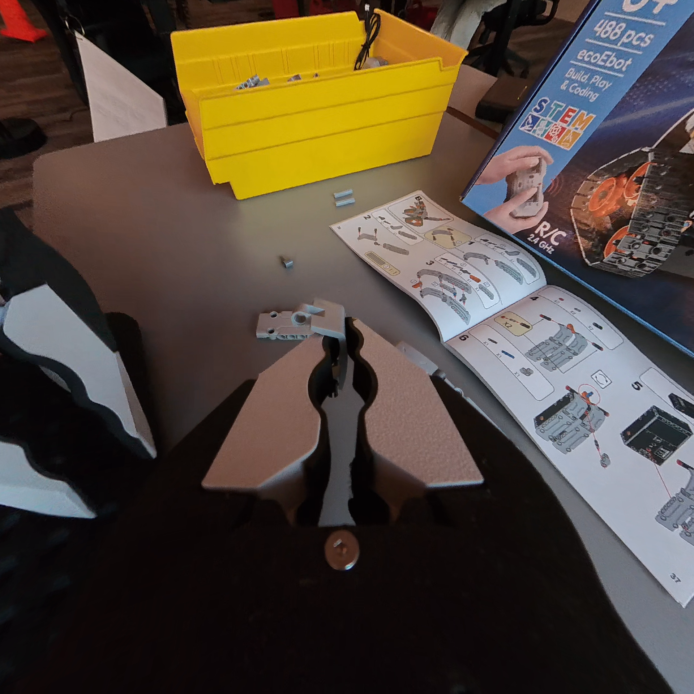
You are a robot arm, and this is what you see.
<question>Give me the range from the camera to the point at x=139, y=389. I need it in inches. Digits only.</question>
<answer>7.9</answer>
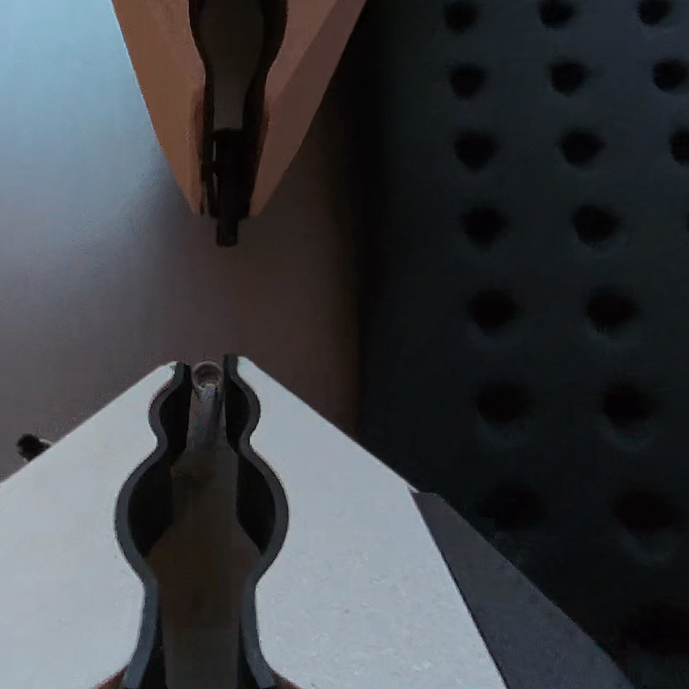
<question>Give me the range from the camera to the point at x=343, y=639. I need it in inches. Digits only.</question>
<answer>2.8</answer>
